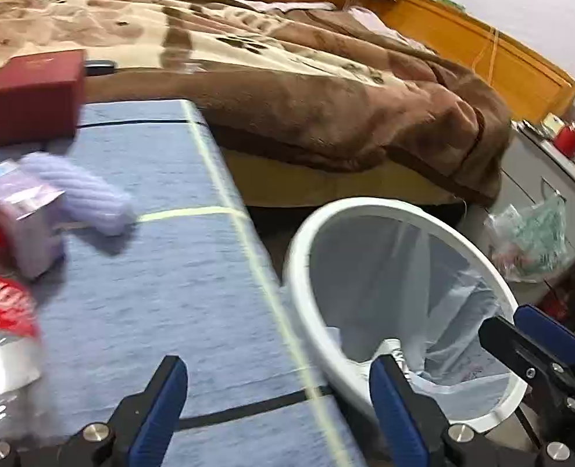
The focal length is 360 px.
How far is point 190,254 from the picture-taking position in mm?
243

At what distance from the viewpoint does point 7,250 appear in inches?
6.60

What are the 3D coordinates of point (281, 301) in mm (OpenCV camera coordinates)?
(-4, 45, 238)

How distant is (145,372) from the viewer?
17.4 centimetres

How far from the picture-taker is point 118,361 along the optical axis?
0.173 meters

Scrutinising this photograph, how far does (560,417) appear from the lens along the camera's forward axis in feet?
0.314

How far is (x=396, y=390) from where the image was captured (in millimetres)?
93

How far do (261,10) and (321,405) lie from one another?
183.9 centimetres

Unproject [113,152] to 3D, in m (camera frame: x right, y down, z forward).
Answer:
(-0.163, -0.080, 0.306)

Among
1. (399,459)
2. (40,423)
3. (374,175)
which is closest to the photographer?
(399,459)

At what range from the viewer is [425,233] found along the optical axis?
37.1 centimetres

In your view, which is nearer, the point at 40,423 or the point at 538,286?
the point at 40,423

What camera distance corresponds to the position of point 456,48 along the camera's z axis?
1371 mm

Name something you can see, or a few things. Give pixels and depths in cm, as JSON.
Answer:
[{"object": "blue-clothed table", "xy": [165, 311], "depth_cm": 20.6}, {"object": "lavender ribbed roll", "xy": [84, 198], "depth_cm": 22.2}, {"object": "white lined bin", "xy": [311, 300], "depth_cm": 24.0}, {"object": "dark red box", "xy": [35, 99], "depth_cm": 25.9}, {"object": "purple carton", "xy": [20, 212], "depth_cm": 16.2}]

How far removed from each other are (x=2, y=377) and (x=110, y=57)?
0.732 meters

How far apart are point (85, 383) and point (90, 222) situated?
114mm

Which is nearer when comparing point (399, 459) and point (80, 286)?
point (399, 459)

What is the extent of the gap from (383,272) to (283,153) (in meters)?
0.366
